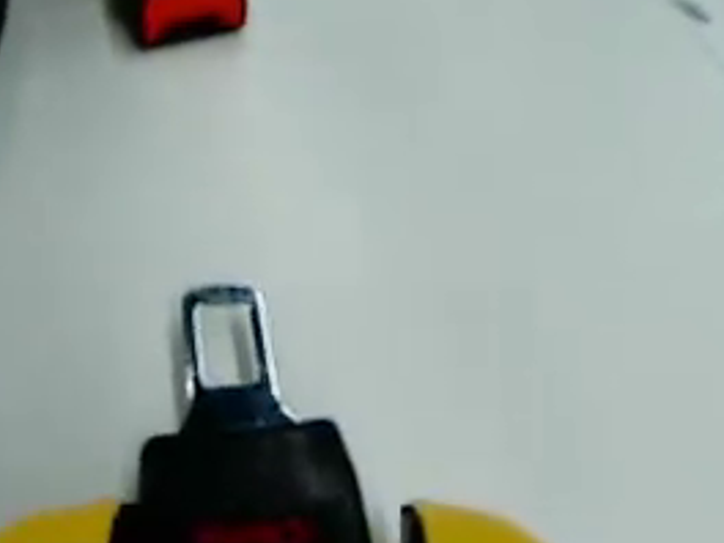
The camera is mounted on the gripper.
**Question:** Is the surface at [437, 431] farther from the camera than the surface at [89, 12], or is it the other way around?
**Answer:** the surface at [89, 12]

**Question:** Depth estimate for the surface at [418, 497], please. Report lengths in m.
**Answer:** around 0.146 m

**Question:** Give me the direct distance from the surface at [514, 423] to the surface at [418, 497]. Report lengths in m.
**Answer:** around 0.038 m

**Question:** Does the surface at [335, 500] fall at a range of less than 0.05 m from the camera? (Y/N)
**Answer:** N

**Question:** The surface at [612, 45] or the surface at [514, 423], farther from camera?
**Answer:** the surface at [612, 45]

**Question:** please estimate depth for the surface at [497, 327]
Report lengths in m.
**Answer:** around 0.181 m

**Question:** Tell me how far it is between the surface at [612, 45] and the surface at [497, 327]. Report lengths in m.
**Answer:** around 0.227 m

